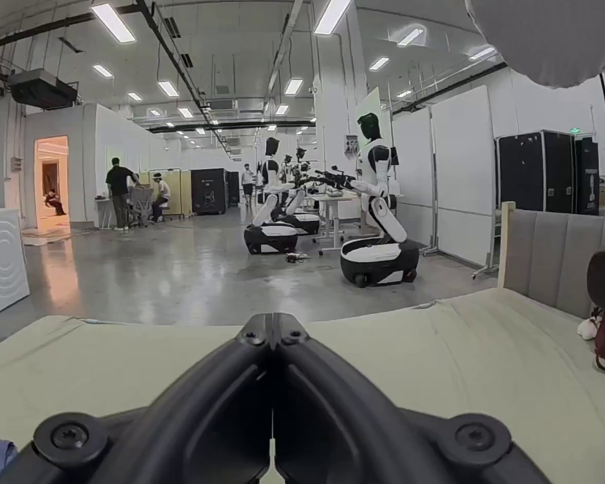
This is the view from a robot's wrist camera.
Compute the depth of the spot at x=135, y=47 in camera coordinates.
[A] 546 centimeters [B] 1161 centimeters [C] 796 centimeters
A
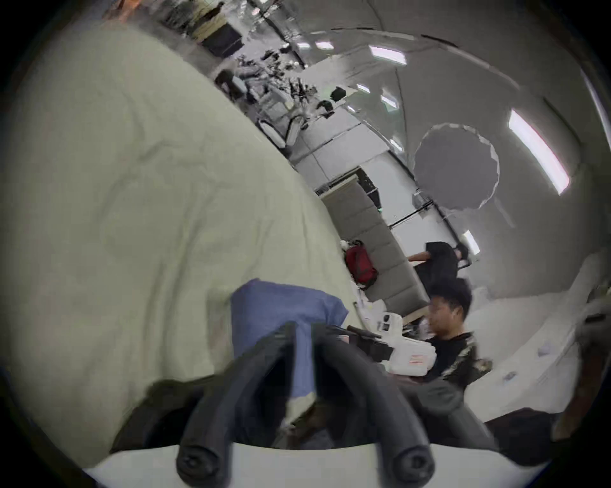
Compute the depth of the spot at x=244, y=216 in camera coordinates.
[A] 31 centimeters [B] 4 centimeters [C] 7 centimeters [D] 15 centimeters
A
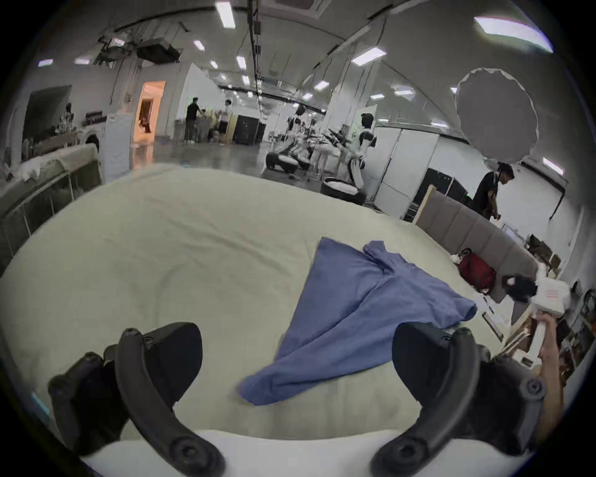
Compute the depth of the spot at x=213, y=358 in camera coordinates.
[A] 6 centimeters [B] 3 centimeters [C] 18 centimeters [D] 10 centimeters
C
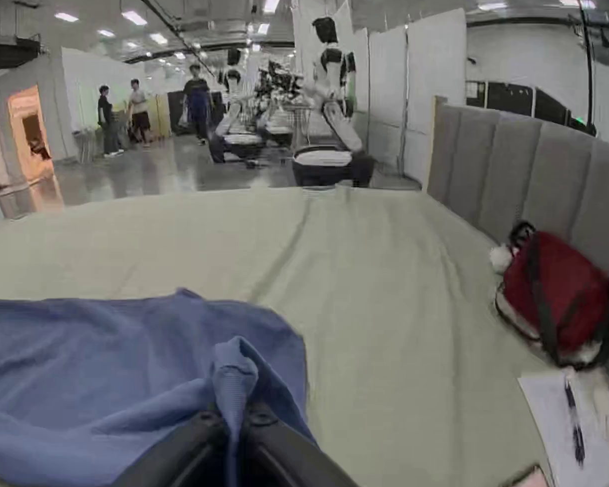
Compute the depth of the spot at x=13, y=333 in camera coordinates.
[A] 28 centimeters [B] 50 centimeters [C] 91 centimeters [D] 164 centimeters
A
